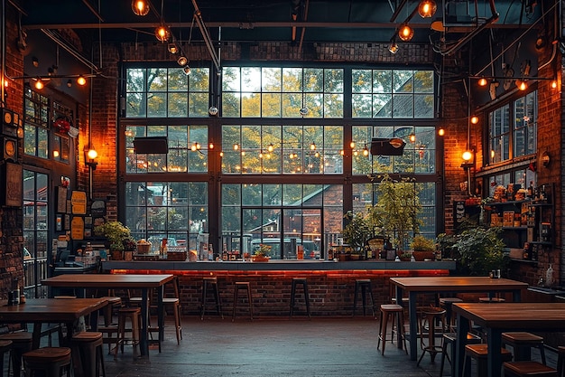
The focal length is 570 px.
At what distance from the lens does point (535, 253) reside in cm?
873

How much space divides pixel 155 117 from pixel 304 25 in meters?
4.26

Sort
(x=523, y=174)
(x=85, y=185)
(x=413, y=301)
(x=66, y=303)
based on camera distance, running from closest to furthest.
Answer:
1. (x=66, y=303)
2. (x=413, y=301)
3. (x=523, y=174)
4. (x=85, y=185)

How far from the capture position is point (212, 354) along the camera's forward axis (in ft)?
23.3

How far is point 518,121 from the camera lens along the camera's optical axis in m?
9.89

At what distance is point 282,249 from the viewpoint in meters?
11.8

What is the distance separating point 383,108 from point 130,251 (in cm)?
587

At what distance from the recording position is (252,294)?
10000mm

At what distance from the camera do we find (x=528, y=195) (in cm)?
885

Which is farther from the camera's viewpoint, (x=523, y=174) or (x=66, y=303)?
(x=523, y=174)

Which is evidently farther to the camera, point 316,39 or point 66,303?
point 316,39

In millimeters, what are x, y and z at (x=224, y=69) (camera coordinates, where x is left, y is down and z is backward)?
(1217, -2490, -11883)

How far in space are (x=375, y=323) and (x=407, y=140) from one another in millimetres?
4310

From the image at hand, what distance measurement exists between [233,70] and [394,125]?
3.58m

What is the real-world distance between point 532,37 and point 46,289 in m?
8.97

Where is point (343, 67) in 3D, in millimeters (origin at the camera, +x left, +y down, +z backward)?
(-1280, -2541, -11945)

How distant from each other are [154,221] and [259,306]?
318 cm

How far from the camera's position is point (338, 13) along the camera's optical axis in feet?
29.7

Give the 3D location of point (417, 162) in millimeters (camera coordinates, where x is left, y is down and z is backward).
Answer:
(-2844, -552, -11984)

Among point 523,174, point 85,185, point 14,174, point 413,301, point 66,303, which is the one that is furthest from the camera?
point 85,185

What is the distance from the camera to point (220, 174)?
11750mm

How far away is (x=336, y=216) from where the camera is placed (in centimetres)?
1184

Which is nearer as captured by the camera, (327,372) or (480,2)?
(327,372)
